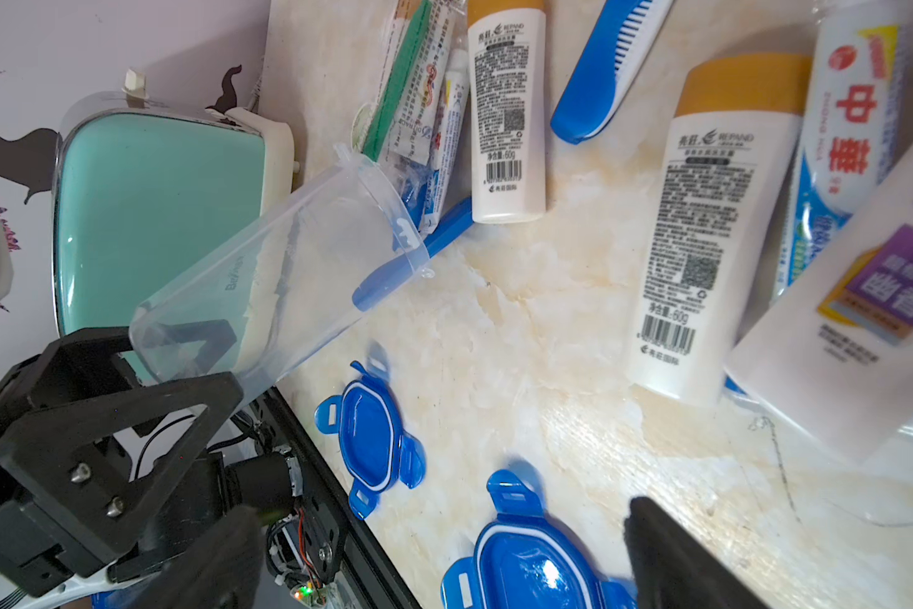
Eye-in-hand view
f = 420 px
how far is the mini toothpaste tube at x=851, y=116 off the gripper centerline, left or right, in m? Answer in JSON. Use signs: + is right.
Answer:
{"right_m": 0.12}
how far is the blue clip lid at x=360, y=415 off the gripper centerline, left or right, in m? Answer in JSON. Positive means right.
Answer:
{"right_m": -0.07}
please estimate depth for the mini toothpaste tube at x=851, y=116
(in m) Answer in JSON.
Answer:
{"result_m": 0.13}
Measured only along the gripper's pointing direction, how far away from the fingertips is the blue clip lid at x=360, y=415, in m? Answer in JSON.
Answer:
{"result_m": 0.22}
From the camera's perspective on the wrist, up or down to point at the mini toothpaste tube at x=851, y=116? Answer in JSON.
Answer:
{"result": "up"}
